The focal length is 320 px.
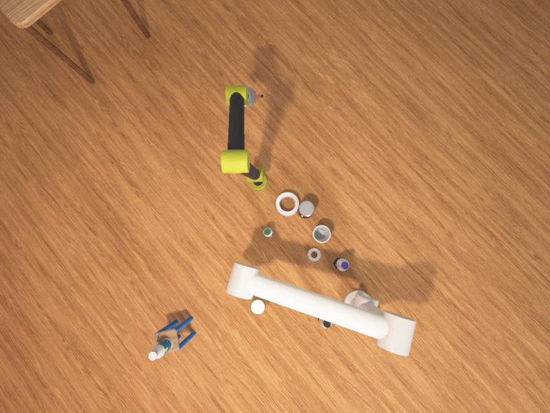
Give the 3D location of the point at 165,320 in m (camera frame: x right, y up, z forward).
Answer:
(-0.519, -0.539, 1.503)

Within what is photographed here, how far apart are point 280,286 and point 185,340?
0.56 metres

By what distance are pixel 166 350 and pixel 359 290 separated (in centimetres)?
85.1

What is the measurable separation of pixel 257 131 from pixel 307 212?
19.56 inches

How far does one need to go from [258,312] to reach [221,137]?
86.5 centimetres

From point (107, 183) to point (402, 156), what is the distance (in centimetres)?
147.4

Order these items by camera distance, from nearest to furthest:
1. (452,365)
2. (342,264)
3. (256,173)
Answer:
1. (256,173)
2. (342,264)
3. (452,365)

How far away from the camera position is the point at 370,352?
4.752 feet

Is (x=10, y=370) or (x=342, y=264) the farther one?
(x=10, y=370)

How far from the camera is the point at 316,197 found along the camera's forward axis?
5.077 feet

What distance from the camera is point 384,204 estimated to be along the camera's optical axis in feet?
5.02

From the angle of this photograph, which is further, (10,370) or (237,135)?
(10,370)

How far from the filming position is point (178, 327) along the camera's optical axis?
129.9 centimetres

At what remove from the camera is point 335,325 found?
1470mm

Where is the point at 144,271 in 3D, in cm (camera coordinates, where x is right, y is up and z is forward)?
(-63.4, -31.4, 153.6)

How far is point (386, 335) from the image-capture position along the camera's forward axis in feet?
3.22

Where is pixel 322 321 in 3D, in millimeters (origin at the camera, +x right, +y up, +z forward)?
(203, -488, 1346)

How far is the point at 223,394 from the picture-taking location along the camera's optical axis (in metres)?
1.45

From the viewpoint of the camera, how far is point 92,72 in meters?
1.68

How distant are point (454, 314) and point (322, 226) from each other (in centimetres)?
72.9

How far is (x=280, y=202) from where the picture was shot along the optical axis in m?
1.55

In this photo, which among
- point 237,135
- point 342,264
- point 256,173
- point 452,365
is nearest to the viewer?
point 237,135
